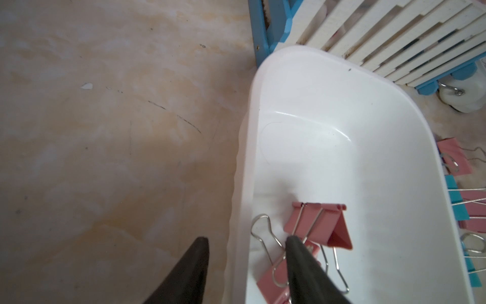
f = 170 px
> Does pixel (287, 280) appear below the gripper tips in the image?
Yes.
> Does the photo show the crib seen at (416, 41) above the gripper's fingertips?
Yes.
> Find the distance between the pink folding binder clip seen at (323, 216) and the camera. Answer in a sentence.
I'd say 117 millimeters.
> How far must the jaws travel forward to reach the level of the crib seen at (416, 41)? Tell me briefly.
Still 158 millimeters.
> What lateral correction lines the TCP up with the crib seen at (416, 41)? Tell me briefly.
Approximately 192 millimeters right.
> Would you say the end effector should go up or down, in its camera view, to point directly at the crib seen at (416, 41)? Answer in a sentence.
The answer is up.
